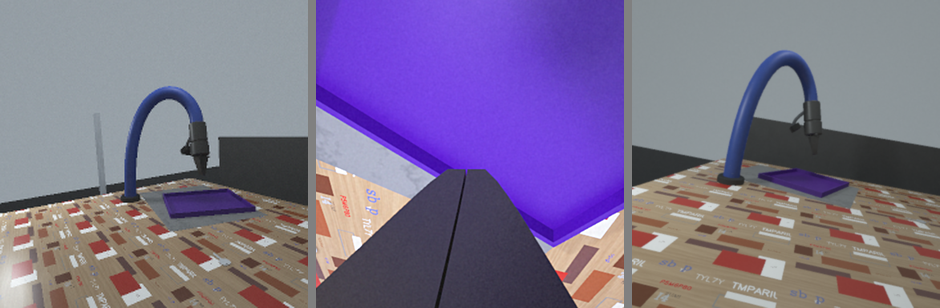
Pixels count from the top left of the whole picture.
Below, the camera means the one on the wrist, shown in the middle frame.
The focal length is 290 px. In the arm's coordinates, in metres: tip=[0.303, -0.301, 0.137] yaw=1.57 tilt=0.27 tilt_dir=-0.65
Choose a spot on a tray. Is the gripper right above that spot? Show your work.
Tray: at (523, 76)
Spot straight below the gripper: (504, 70)
Gap right in the image ≈ 0.014 m
Gap up in the image ≈ -0.004 m
Image right, in the arm's axes = (cos(yaw), sin(yaw)) = (cos(1.57), sin(1.57)) = (0.001, 1.000)
Image up, in the arm's axes = (-sin(yaw), cos(yaw)) = (-1.000, 0.001)
Move = gap right · image right + gap up · image up = 0.014 · (0.001, 1.000) + (-0.004) · (-1.000, 0.001) = (0.004, 0.014) m
New position = tip + move = (0.303, -0.301) + (0.004, 0.014) = (0.307, -0.287) m
Distance to move = √(0.004² + 0.014²) = 0.015 m
Lined up (within 0.02 m)? 0.015 < 0.02, so yes
